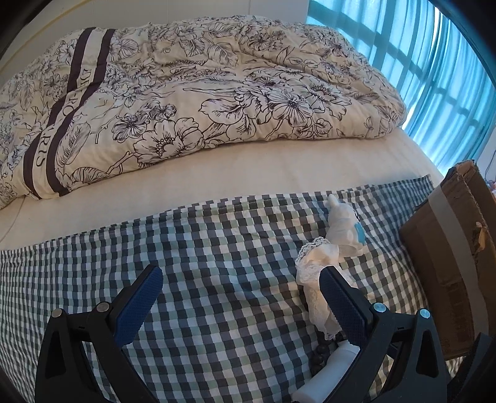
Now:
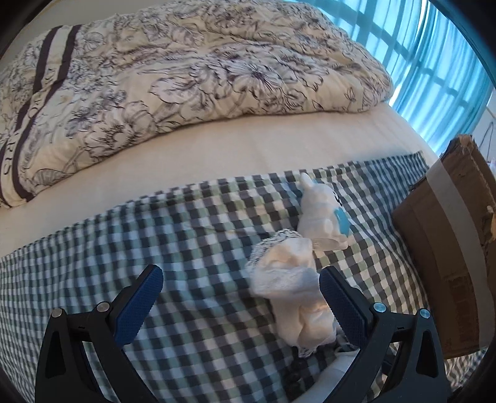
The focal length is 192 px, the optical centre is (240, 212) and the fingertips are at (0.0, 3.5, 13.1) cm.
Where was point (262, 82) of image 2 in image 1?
[296, 111]
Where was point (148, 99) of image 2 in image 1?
[198, 117]
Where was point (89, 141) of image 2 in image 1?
[139, 148]
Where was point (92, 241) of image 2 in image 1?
[144, 239]
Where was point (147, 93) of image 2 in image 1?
[197, 111]
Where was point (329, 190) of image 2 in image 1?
[350, 209]
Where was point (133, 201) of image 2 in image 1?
[185, 207]
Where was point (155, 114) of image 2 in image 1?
[204, 132]
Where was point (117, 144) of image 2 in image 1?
[165, 154]
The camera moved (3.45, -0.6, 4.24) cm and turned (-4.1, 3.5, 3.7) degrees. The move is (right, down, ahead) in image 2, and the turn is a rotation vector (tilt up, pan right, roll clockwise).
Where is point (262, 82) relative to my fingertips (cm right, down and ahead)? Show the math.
In image 1: (296, 111)
Lens distortion: too large to triangulate
Depth by eye ≈ 23.3 cm
Right of the camera ≈ 3.3 cm
Down from the camera ≈ -19.3 cm
From the fingertips = (right, down, depth) − fingertips = (3.3, -19.3, 23.3) − (0.0, 3.5, 13.1) = (3.3, -22.8, 10.2) cm
Would the fingertips close on that exact spot? no
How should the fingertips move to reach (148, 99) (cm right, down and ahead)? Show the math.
In image 1: (198, 117)
Lens distortion: too large to triangulate
Depth by eye ≈ 19.9 cm
Right of the camera ≈ -12.2 cm
Down from the camera ≈ -15.0 cm
From the fingertips = (right, down, depth) − fingertips = (-12.2, -15.0, 19.9) − (0.0, 3.5, 13.1) = (-12.2, -18.5, 6.8) cm
Would the fingertips close on that exact spot? no
